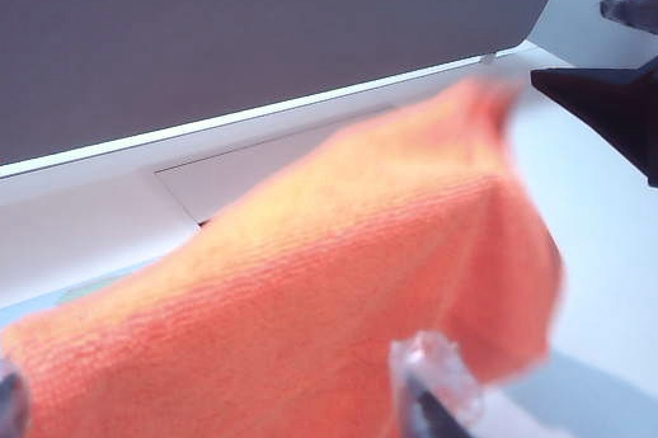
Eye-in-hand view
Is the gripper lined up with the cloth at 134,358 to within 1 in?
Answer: no
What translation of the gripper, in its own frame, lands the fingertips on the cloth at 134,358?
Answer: left by 1.0 in, down by 1.6 in, forward by 1.8 in
